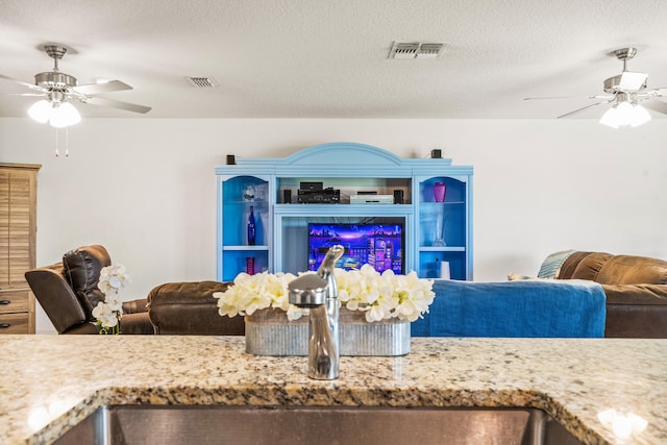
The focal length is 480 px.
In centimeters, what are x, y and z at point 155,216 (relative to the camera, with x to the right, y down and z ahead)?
(-192, -7, 521)

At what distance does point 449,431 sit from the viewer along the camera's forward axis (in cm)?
89

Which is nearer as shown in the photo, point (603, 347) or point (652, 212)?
point (603, 347)

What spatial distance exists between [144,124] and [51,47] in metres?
2.18

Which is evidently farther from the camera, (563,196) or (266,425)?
(563,196)

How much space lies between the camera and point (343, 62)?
11.2 ft

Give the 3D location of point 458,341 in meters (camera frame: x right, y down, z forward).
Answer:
(0.32, 0.31, 1.25)

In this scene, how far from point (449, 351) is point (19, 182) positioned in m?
4.71

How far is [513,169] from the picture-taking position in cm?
524

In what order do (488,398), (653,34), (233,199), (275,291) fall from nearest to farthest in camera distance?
(488,398)
(275,291)
(653,34)
(233,199)

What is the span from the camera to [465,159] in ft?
17.2

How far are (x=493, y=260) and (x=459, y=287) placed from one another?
3610mm

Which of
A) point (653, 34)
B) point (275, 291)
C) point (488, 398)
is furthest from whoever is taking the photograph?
point (653, 34)

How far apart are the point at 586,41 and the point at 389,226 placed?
2440 mm

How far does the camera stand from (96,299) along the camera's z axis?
136 inches

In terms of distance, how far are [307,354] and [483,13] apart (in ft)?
7.50

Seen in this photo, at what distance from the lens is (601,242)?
525 cm

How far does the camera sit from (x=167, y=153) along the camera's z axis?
522 cm

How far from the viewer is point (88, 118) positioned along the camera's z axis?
518 cm

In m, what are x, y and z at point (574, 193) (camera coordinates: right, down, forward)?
(2.62, -0.32, 5.25)

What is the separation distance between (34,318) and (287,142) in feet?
9.88

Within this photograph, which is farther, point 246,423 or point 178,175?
point 178,175

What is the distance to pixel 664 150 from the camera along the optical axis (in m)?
5.25
